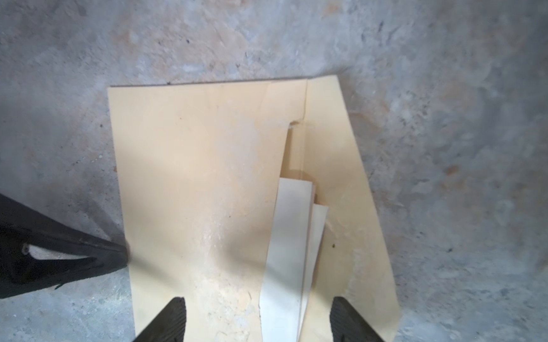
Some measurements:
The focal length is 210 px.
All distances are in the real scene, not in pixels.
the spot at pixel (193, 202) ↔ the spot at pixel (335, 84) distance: 4 in
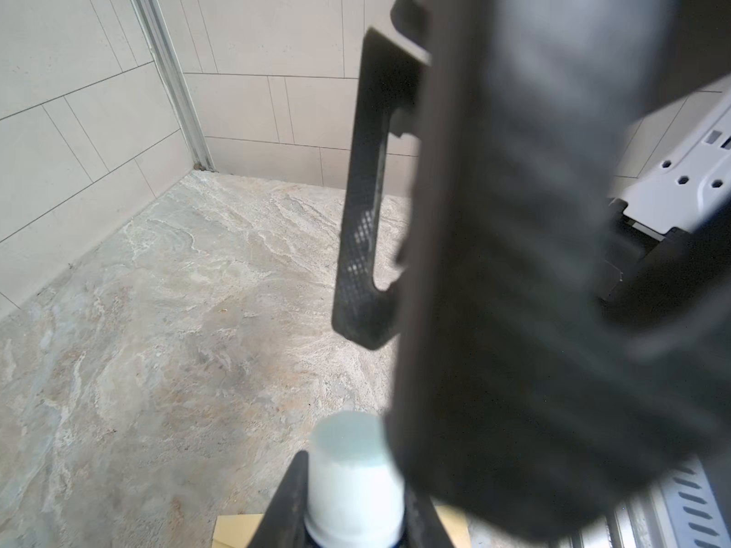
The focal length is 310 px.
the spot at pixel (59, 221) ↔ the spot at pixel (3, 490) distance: 16 in
